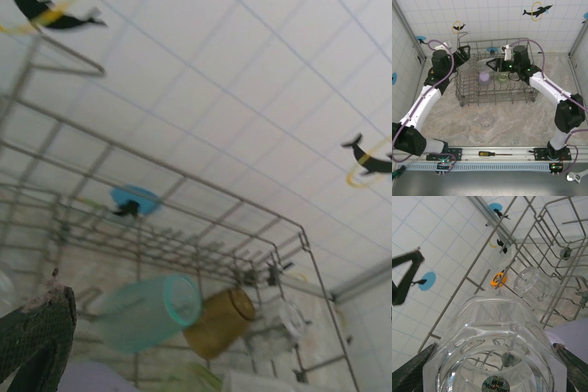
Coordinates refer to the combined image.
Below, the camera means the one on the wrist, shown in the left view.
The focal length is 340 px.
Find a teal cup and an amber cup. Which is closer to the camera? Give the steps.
Teal cup: pixel (143, 309), depth ≈ 35.1 cm
Amber cup: pixel (218, 324), depth ≈ 42.4 cm
Depths: 35.1 < 42.4
Closer to the camera: teal cup
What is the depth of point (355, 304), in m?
0.893
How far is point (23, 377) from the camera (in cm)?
8.0
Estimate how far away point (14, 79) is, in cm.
39.4
